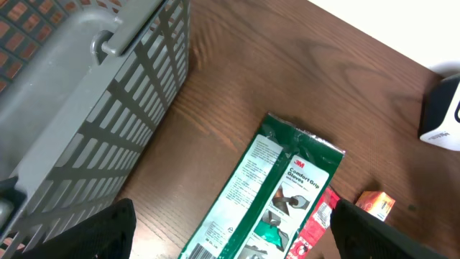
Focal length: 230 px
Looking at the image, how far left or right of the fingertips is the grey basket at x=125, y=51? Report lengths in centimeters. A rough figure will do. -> Roughly 8 cm to the left.
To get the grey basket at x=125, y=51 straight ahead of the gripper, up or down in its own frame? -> For pointing at the grey basket at x=125, y=51, the required vertical shift in the gripper's own frame is up.
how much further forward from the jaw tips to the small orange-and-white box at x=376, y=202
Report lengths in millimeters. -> 198 mm from the fingertips.
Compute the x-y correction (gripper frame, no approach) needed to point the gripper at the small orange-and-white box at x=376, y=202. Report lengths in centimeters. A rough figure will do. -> You'd move 22 cm to the right and 18 cm down.
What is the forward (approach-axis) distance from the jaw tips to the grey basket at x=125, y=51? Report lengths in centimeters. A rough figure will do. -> 11 cm or so.
